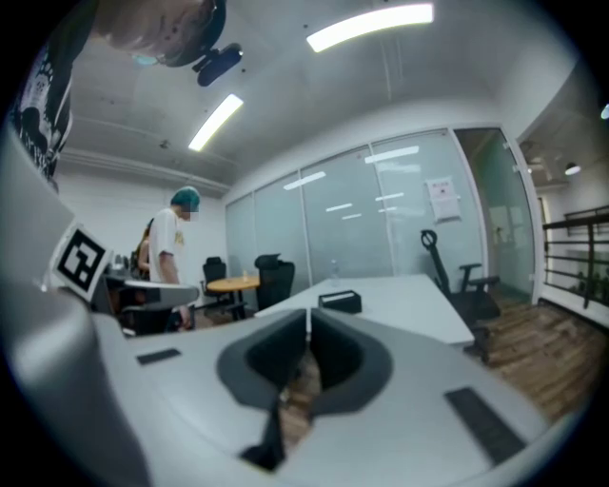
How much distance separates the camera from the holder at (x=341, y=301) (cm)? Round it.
65 cm

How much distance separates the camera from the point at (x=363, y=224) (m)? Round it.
1.65 m

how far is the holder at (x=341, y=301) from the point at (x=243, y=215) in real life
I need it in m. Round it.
2.86 m

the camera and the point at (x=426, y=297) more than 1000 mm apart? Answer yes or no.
no

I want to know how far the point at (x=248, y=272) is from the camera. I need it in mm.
2752 mm

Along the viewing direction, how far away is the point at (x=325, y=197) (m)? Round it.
1.92 m

